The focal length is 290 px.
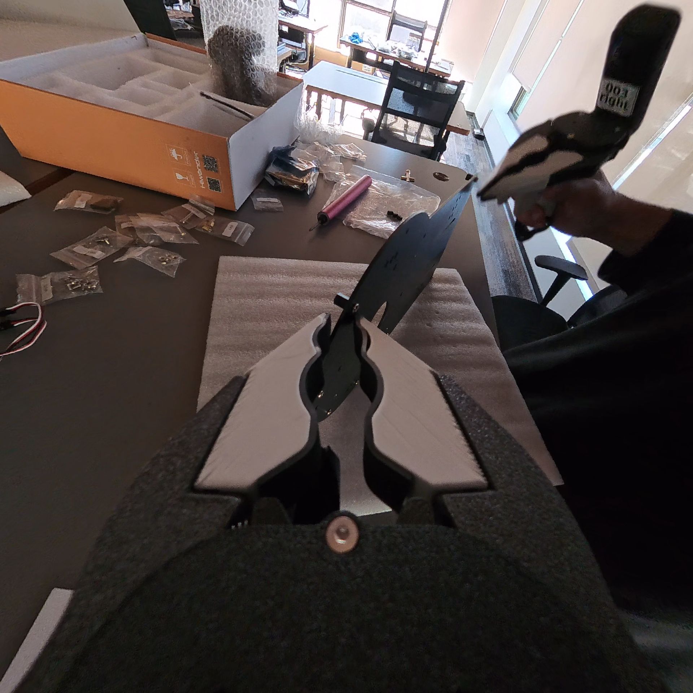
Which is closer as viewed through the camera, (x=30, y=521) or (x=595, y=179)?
(x=30, y=521)

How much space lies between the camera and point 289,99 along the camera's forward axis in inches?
18.81

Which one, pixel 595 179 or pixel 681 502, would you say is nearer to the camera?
pixel 681 502

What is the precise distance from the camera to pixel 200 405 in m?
0.234

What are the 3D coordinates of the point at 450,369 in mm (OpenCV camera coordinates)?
(108, 24, 303)

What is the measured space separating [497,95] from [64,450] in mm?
6053

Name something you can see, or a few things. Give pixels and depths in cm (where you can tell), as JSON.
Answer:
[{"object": "orange-and-white cardboard box", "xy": [123, 150], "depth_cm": 35.1}, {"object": "magenta cylindrical screwdriver", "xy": [347, 199], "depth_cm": 44.4}, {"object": "ribbed white foam sheet", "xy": [285, 288], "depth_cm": 32.7}, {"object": "flat black perforated metal plate", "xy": [405, 262]}]

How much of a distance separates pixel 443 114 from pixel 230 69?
1925 mm

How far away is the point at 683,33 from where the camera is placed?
5.410 ft

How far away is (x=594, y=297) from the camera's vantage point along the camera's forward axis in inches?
46.19

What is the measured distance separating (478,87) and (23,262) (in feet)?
21.365

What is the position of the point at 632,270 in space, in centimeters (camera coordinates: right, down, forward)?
(35.0, -9.2, 35.5)

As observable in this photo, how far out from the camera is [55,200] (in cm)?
34.5

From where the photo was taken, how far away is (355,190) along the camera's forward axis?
464 millimetres

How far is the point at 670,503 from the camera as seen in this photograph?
7.98 inches

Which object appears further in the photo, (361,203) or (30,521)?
(361,203)

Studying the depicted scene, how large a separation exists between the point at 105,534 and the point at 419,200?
1.883 ft

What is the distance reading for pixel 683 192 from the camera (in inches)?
56.58
